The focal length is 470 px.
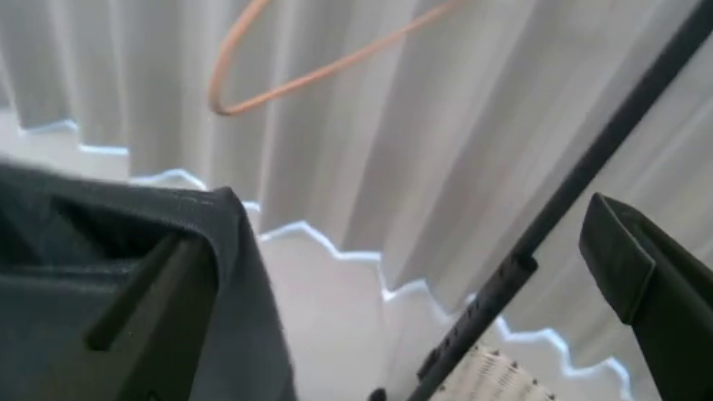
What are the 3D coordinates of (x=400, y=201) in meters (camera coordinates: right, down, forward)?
(0.114, 0.003, 1.211)

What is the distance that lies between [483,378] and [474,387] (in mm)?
28

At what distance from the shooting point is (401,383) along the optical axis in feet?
3.71

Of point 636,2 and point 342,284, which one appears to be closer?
point 636,2

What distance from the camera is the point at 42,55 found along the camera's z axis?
4.238 ft

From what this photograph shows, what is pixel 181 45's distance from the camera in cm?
115.9

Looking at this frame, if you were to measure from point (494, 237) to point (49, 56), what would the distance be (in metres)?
1.27

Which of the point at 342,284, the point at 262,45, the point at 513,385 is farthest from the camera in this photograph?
the point at 342,284

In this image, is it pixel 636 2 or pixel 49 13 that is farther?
pixel 49 13

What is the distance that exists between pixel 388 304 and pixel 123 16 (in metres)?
0.97

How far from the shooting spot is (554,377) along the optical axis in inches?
49.69

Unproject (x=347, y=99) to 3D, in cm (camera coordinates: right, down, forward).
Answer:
(-2.1, -23.2, 108.2)

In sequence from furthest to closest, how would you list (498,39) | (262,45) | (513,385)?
(262,45)
(498,39)
(513,385)

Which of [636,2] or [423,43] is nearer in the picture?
[636,2]

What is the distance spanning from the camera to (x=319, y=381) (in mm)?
1084

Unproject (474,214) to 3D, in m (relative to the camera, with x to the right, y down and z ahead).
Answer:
(0.288, 0.034, 1.123)

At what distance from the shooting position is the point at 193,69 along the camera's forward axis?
1.20m

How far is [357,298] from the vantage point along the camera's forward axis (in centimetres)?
127.8

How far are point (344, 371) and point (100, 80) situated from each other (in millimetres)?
1004

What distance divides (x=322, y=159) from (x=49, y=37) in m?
0.79

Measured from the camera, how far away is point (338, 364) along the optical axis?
1.13 meters

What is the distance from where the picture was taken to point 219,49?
3.612 ft

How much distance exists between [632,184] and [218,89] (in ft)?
3.15
